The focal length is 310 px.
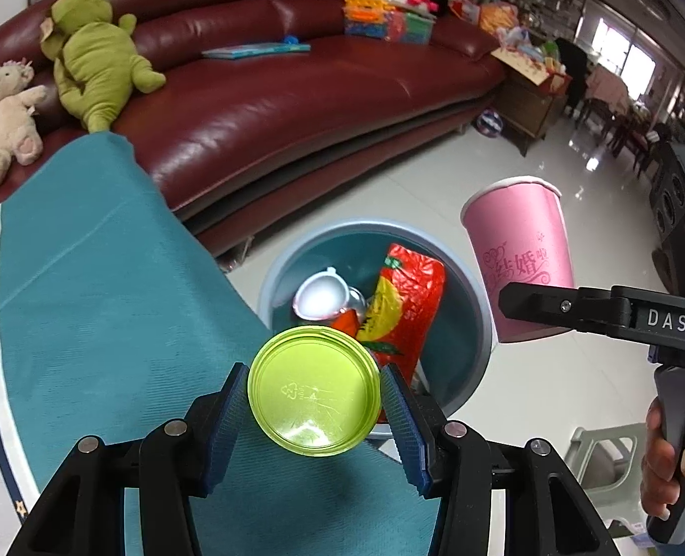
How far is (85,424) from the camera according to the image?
13.1 centimetres

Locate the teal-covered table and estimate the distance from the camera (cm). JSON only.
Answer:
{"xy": [99, 291], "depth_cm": 18.4}

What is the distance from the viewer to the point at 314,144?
24.19 inches

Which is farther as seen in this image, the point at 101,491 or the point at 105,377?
the point at 105,377

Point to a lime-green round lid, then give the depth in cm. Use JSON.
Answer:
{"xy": [313, 390], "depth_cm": 11.6}

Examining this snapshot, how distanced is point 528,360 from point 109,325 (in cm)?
95.3

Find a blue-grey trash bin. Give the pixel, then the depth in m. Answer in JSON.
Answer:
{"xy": [479, 315], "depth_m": 0.294}

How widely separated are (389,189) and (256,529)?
41.69 inches

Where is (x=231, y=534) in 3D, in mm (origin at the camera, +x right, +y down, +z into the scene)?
(-58, 144, 117)

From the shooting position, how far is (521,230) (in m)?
0.143

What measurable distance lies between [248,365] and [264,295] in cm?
10.7

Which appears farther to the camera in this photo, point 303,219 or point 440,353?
point 303,219

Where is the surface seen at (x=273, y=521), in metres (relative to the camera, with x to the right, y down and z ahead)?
(-0.035, 0.135, 0.126)

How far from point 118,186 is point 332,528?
34.7 cm

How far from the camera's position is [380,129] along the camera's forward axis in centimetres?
78.3

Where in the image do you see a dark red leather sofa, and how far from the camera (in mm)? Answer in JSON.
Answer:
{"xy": [298, 87], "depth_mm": 570}

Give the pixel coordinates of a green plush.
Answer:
[94,72]

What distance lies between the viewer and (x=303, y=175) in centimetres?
68.7

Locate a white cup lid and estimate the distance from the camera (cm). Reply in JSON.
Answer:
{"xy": [321, 298], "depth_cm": 37.2}

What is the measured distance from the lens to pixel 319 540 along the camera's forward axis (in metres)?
0.123

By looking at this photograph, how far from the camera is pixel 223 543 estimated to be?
0.369 feet

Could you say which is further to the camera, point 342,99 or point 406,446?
point 342,99

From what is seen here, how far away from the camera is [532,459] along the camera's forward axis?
0.189ft
